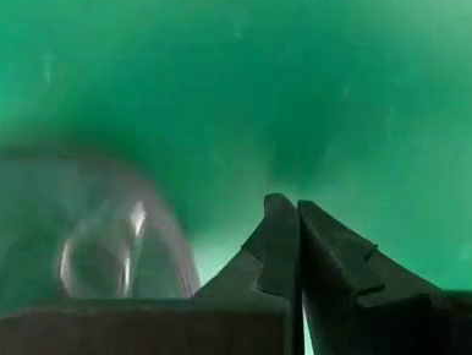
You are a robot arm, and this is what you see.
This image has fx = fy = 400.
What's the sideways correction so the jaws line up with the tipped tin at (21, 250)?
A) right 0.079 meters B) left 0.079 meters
B
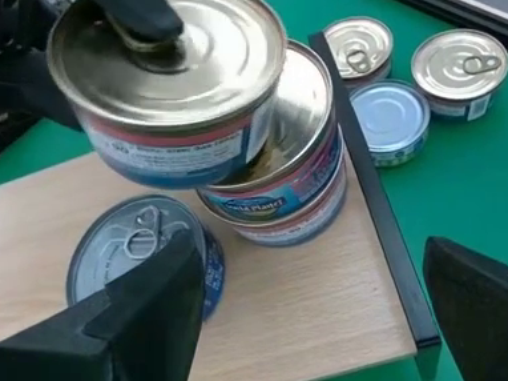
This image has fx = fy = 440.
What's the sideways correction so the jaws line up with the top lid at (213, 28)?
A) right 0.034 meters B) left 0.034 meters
B
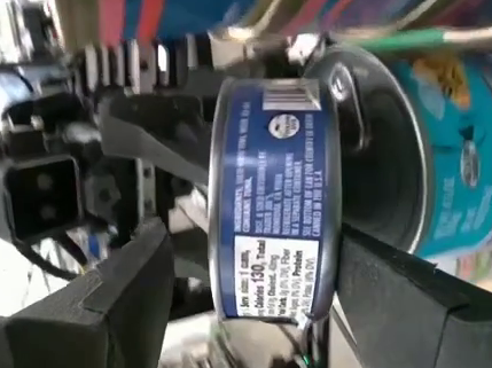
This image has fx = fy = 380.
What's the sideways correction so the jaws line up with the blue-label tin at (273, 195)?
right 0.004 meters
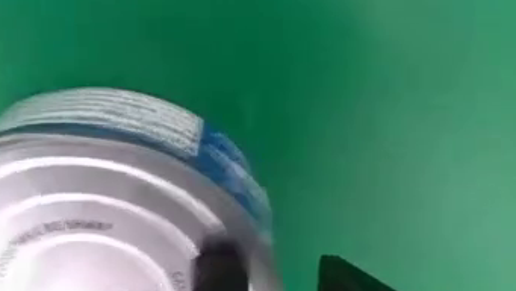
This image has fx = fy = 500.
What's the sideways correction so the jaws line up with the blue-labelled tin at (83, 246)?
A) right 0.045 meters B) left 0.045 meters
B
